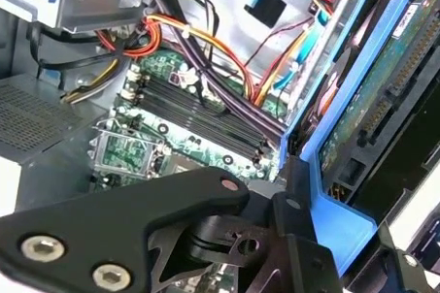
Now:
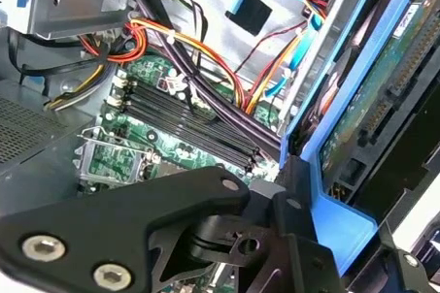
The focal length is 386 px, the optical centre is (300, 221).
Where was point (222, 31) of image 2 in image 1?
[232, 27]
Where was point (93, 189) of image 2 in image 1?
[106, 180]
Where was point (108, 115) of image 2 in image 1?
[121, 108]
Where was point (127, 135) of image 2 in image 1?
[139, 127]
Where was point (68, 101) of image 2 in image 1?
[83, 94]
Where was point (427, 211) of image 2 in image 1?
[427, 202]
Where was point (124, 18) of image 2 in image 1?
[139, 15]
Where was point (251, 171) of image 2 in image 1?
[258, 162]
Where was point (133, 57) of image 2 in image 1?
[147, 52]
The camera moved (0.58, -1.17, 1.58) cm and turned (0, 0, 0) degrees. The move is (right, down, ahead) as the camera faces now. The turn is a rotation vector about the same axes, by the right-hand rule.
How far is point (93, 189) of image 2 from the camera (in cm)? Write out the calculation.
In image 1: (106, 180)
Lens distortion: small
Without the rotation = (106, 180) rotated by (0, 0, 0) degrees = (106, 180)
Parallax in x = 106 − 93 = 13 px
Pixels from centre = 106 − 300 = -194 px
Depth = (focal length × move right − pixels from centre × move ahead) / parallax = (386 × 0.58 − (-194) × 1.58) / 13 = (223.88 − (-306.52)) / 13 = 530.4 / 13 = 40.8 cm
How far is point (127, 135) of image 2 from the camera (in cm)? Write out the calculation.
In image 1: (139, 127)
Lens distortion: small
Without the rotation = (139, 127) rotated by (0, 0, 0) degrees = (139, 127)
Parallax in x = 139 − 127 = 12 px
Pixels from centre = 139 − 300 = -161 px
Depth = (focal length × move right − pixels from centre × move ahead) / parallax = (386 × 0.58 − (-161) × 1.58) / 12 = (223.88 − (-254.38)) / 12 = 478.26 / 12 = 39.9 cm
